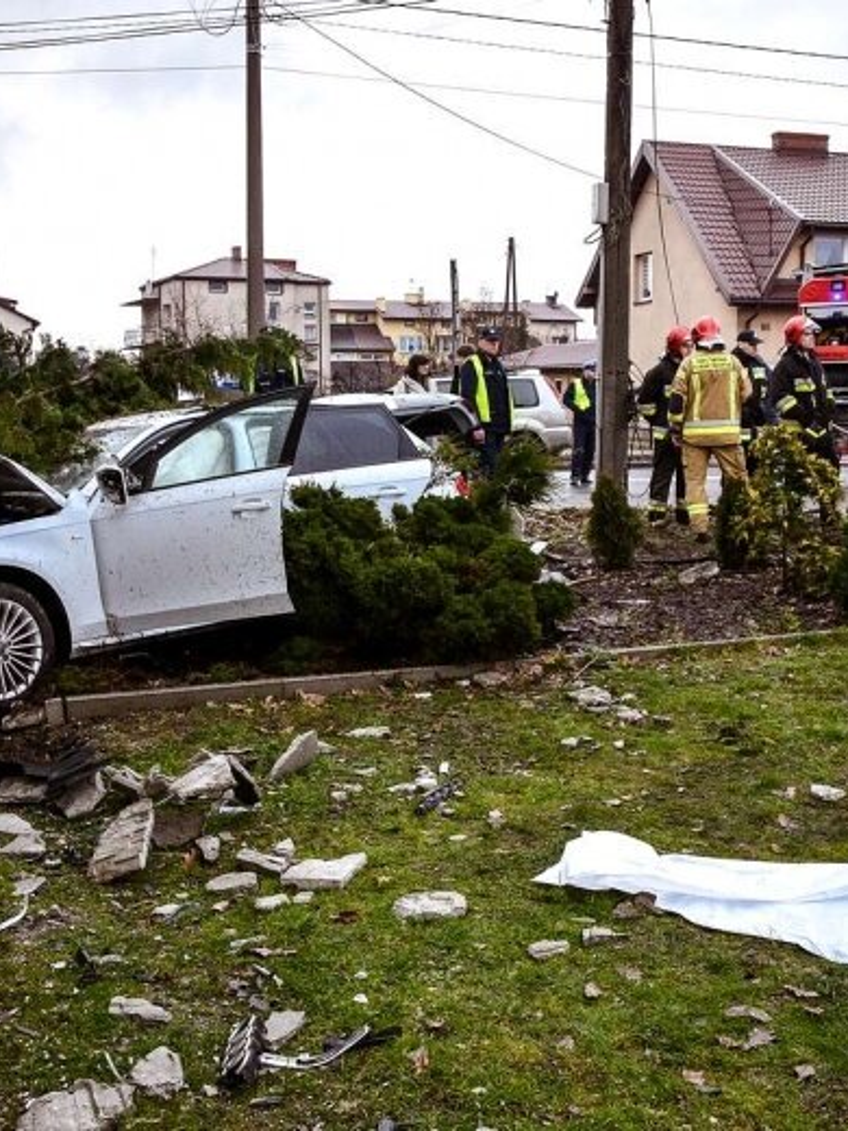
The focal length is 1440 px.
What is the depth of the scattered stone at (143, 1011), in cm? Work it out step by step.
Edges: (109, 1003), (172, 1016)
Real size ≈ 19.3 cm
Size in the image = √((172 - 109)² + (1016 - 1003)²) = 64 px
Depth = focal length × real size / size in the image = 1440 × 19.3 / 64 = 434.2 cm
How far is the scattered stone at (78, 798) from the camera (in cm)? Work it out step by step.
Edges: (61, 814), (105, 785)
Real size ≈ 24.3 cm
Size in the image = √((105 - 61)² + (814 - 785)²) = 53 px
Depth = focal length × real size / size in the image = 1440 × 24.3 / 53 = 660.2 cm
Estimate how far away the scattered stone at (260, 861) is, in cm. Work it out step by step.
Edges: (235, 854), (289, 867)
Real size ≈ 21.4 cm
Size in the image = √((289 - 235)² + (867 - 854)²) = 56 px
Depth = focal length × real size / size in the image = 1440 × 21.4 / 56 = 550.3 cm
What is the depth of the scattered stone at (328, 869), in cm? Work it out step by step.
Edges: (280, 877), (366, 865)
Real size ≈ 32.9 cm
Size in the image = √((366 - 280)² + (877 - 865)²) = 87 px
Depth = focal length × real size / size in the image = 1440 × 32.9 / 87 = 544.6 cm
